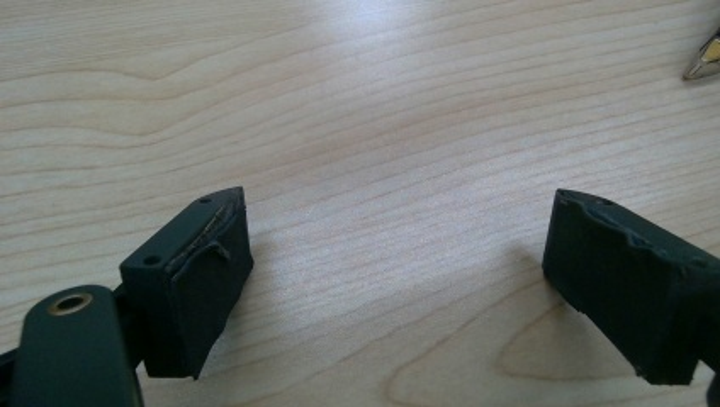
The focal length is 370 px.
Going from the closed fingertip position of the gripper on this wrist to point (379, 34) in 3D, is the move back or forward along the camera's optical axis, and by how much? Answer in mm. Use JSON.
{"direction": "forward", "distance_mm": 30}

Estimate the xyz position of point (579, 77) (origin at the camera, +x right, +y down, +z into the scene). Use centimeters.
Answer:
(7.9, -4.6, 13.1)

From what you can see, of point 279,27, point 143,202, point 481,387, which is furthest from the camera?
point 279,27

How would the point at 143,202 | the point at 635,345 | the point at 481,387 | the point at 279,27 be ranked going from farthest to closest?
the point at 279,27, the point at 143,202, the point at 481,387, the point at 635,345

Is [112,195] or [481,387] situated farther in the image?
[112,195]

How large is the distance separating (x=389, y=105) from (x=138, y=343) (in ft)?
0.322

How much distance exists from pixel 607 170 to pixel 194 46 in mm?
151

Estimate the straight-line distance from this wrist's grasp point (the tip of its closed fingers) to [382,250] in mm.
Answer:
14

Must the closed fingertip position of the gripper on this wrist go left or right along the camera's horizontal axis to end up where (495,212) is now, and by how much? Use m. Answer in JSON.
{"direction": "right", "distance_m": 0.030}

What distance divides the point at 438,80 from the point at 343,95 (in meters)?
0.034

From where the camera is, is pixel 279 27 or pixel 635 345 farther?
pixel 279 27

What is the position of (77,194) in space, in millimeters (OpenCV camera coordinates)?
(-87, -3, 112)

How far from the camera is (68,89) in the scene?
0.130m

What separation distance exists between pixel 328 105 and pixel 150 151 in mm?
60

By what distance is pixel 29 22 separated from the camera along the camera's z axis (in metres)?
0.146

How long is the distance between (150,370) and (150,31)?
13.3 cm

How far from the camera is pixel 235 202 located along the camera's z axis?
0.083m

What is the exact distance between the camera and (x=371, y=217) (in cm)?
10.8

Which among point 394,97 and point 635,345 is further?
point 394,97

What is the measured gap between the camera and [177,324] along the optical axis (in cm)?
6.2

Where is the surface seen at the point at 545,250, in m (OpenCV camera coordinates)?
(0.050, 0.012, 0.098)

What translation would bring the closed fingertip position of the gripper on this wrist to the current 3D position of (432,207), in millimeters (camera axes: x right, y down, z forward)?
(11, -1, -2)

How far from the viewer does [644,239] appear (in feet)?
0.198

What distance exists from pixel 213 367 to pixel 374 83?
101mm

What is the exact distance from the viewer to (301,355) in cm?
9.2

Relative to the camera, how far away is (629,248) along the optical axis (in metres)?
0.062

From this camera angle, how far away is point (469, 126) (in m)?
0.122
